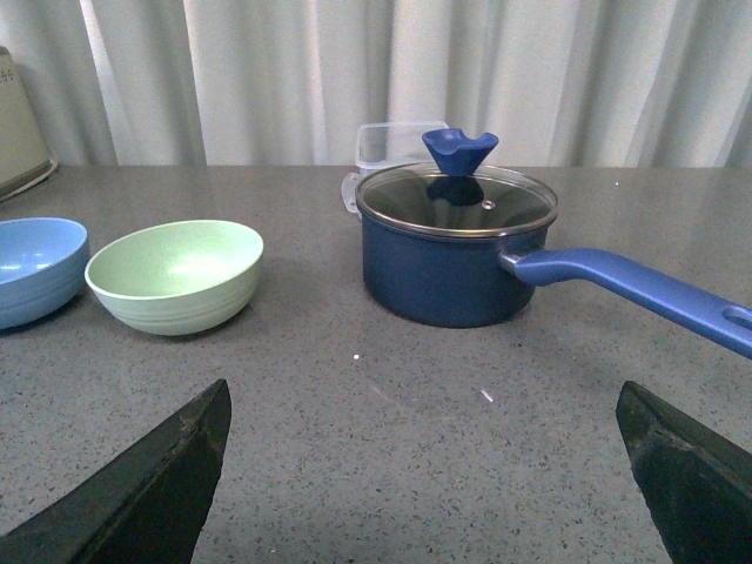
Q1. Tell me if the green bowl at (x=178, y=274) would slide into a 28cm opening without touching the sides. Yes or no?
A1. Yes

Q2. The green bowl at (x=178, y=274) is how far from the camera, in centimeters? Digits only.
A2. 43.5

